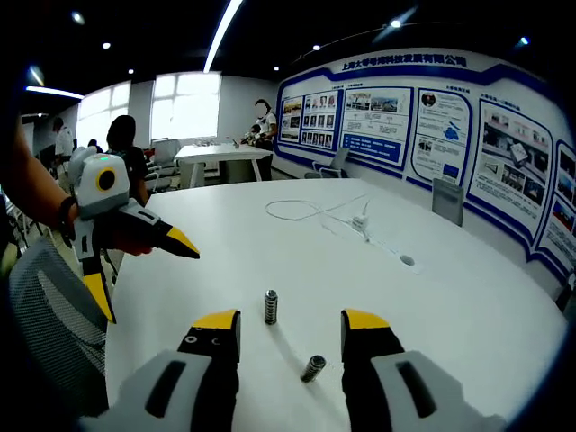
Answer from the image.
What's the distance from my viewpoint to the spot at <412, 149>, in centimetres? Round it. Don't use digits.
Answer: one hundred seventy-six centimetres
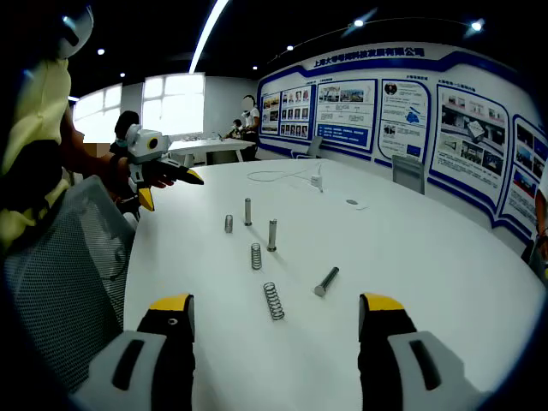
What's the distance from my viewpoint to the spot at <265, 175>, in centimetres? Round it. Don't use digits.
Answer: seventy-six centimetres
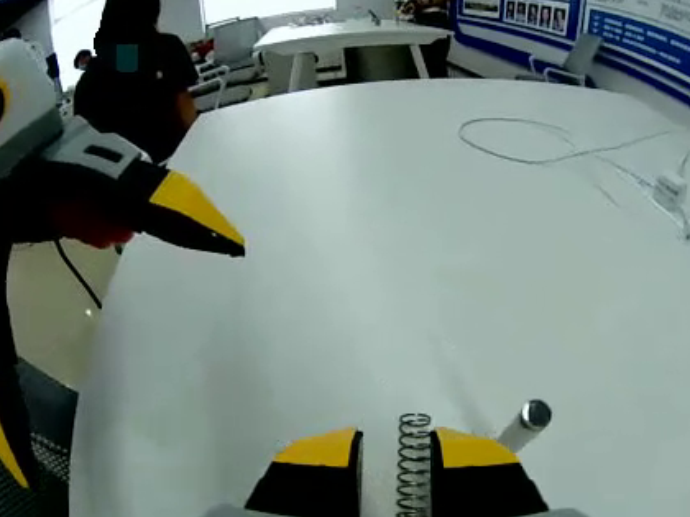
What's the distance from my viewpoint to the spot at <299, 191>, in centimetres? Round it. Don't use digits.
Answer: thirty-three centimetres
